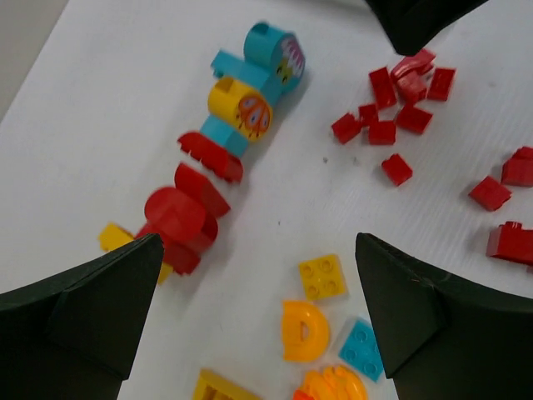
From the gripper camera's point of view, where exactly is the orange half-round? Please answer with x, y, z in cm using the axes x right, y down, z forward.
(2.9, 10.4, 26.9)

